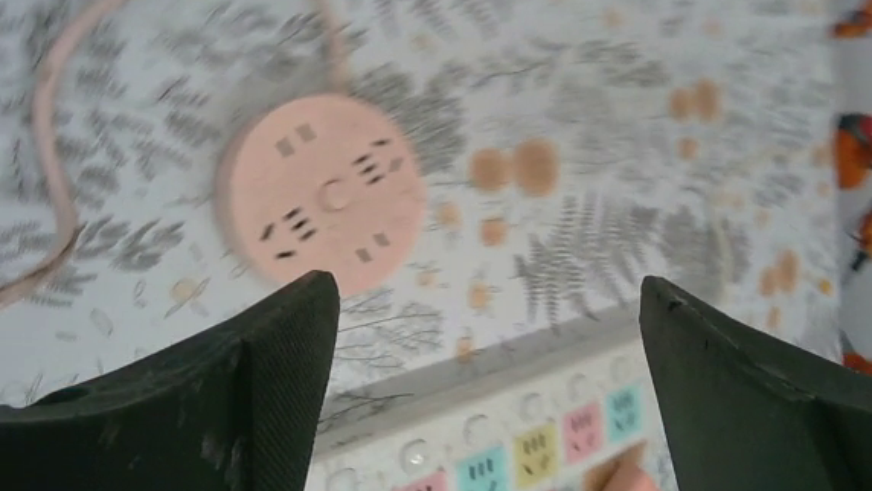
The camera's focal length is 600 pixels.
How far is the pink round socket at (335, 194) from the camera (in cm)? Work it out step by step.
Physical size ≈ 10.4 cm
Edge pixels: (220, 170), (423, 213)
Apparent size = √((423 − 220)² + (213 − 170)²) = 208 px
Depth = focal length × physical size ÷ apparent size = 600 × 10.4 ÷ 208 = 30.0 cm
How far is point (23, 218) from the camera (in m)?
0.245
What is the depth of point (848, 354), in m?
0.759
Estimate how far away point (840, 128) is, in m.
0.747
